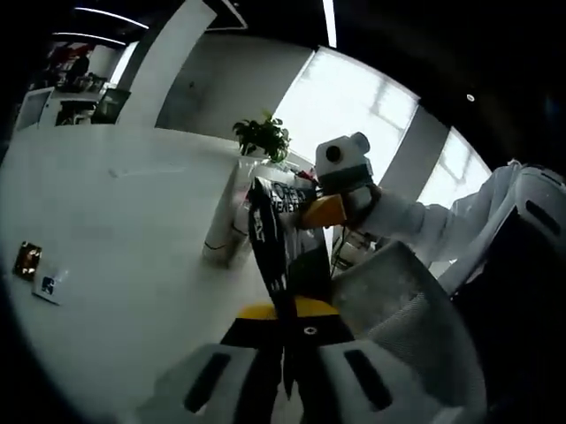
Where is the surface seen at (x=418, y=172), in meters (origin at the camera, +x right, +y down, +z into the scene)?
(1.881, -0.560, 2.121)

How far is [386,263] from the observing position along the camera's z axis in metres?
0.353

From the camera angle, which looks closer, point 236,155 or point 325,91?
point 236,155

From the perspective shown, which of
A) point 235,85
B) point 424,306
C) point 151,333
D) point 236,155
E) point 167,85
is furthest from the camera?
point 235,85

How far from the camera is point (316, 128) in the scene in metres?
2.400

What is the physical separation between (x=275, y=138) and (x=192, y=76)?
296.1cm

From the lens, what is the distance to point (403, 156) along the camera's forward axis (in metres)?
2.133

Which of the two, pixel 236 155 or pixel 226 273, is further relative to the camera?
pixel 236 155

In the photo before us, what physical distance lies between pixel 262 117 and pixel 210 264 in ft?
8.598

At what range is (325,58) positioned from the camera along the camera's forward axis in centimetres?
207.9

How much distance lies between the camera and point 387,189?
7.525 ft

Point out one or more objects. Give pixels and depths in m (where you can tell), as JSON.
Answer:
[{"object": "potted plant", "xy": [263, 137], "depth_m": 1.046}, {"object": "white table", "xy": [115, 230]}]

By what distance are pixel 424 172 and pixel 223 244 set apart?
111.63 inches

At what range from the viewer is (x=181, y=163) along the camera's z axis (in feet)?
1.963

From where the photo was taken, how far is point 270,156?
1.139 meters

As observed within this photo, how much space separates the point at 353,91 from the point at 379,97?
1.311 feet

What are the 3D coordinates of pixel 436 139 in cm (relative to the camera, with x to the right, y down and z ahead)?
(221.3, -107.7, 192.2)

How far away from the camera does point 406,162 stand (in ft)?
7.025
